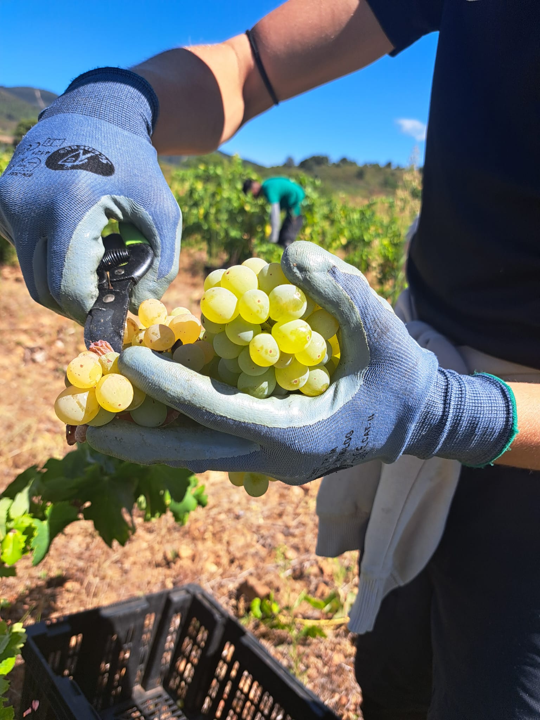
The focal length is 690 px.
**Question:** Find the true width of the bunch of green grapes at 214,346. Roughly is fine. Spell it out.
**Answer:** five inches

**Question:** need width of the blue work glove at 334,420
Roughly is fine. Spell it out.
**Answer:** five inches

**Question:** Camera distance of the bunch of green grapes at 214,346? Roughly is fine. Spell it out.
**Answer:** fourteen inches

